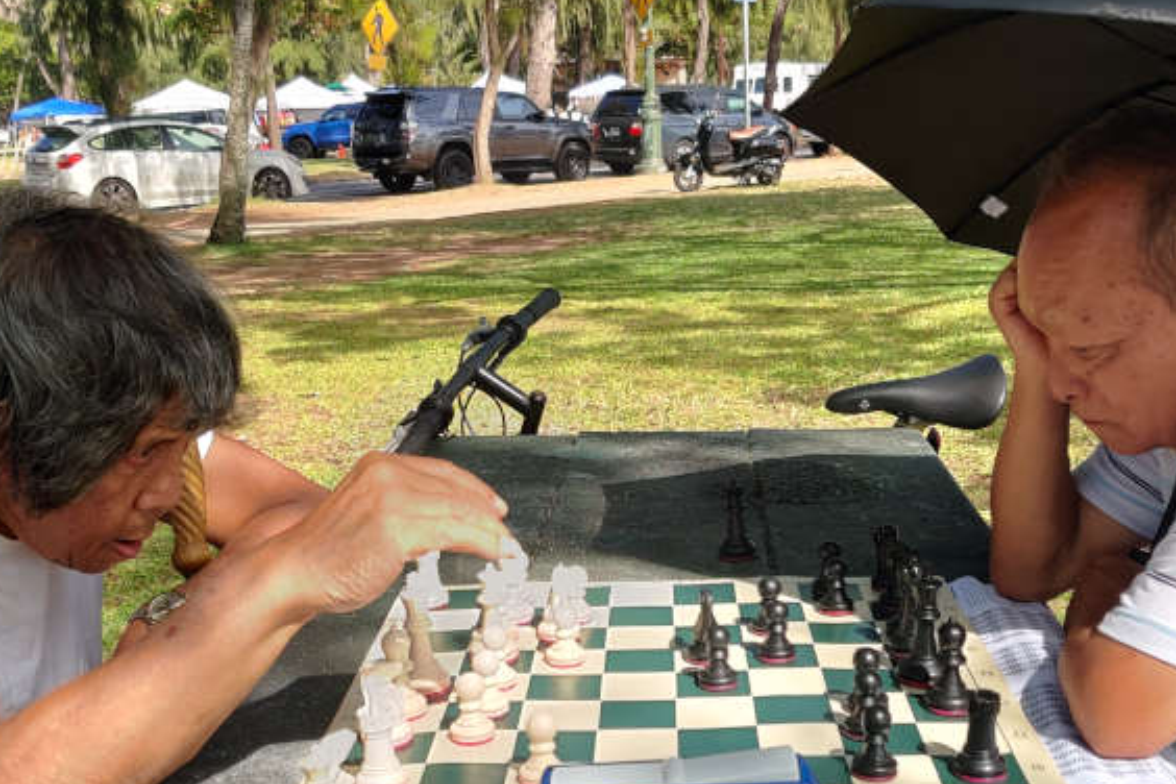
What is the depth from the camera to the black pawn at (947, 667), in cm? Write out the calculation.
Edge pixels: (951, 618), (942, 717)
Actual span parallel to the image plane ≈ 14.0 cm
Span in pixels = sqrt((951 - 942)^2 + (717 - 618)^2) = 99 px
Focal length ≈ 1310 px
Distance = focal length * actual span / span in pixels = 1310 * 14.0 / 99 = 185.3 cm
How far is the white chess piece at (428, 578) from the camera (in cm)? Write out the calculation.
Edge pixels: (428, 552), (428, 612)
Actual span parallel to the image plane ≈ 9.8 cm
Span in pixels = 612 - 552 = 60 px
Distance = focal length * actual span / span in pixels = 1310 * 9.8 / 60 = 214.0 cm
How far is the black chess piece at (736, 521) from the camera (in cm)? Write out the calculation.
Edge pixels: (731, 485), (746, 565)
Actual span parallel to the image plane ≈ 15.4 cm
Span in pixels = sqrt((746 - 731)^2 + (565 - 485)^2) = 81 px
Distance = focal length * actual span / span in pixels = 1310 * 15.4 / 81 = 249.1 cm
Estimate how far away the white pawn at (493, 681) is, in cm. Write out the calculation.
Edge pixels: (477, 631), (506, 715)
Actual span parallel to the image plane ≈ 12.8 cm
Span in pixels = sqrt((506 - 477)^2 + (715 - 631)^2) = 89 px
Distance = focal length * actual span / span in pixels = 1310 * 12.8 / 89 = 188.4 cm
